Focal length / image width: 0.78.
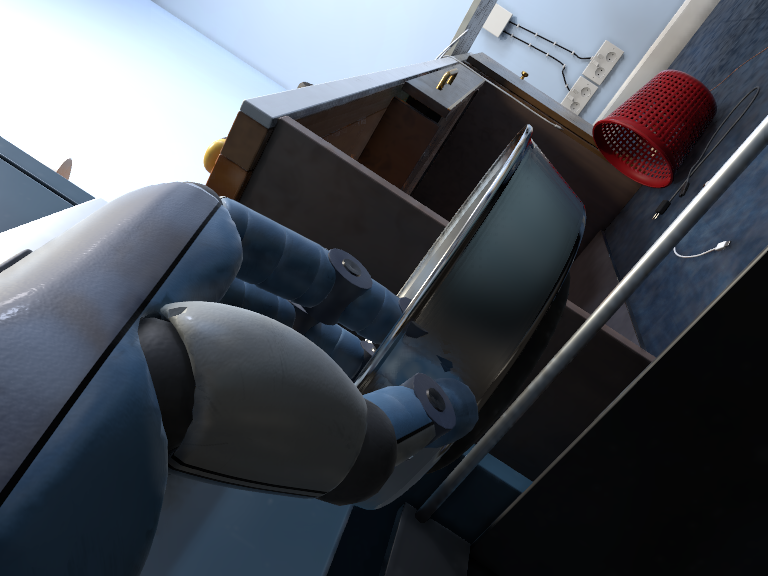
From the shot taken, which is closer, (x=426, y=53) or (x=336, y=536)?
(x=336, y=536)

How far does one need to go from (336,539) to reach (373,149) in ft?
2.460

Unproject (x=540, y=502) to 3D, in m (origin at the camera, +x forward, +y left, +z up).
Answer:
(0.425, -0.110, -0.151)

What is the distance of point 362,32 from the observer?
8.286ft

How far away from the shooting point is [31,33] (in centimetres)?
176.2

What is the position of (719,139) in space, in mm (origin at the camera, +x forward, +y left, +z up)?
(1406, -781, 346)

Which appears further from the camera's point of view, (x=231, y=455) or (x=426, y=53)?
(x=426, y=53)

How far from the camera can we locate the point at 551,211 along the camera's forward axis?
0.551 feet

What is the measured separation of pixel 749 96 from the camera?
1396mm

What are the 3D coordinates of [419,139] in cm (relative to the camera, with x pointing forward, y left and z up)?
(96.2, -5.6, 23.6)

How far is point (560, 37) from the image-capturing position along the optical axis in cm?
236.7

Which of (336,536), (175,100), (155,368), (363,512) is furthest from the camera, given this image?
(175,100)

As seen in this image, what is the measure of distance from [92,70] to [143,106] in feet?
0.624

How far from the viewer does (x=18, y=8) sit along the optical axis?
1.854 meters

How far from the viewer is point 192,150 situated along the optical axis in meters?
1.710

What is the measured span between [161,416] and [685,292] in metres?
1.191

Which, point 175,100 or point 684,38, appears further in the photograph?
point 684,38

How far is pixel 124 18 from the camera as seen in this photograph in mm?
2299

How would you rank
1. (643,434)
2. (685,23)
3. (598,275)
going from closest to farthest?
(643,434) → (598,275) → (685,23)

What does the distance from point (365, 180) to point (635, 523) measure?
0.317 meters

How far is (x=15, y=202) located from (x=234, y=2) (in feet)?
8.247

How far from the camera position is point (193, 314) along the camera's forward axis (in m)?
0.082

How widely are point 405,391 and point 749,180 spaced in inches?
49.35
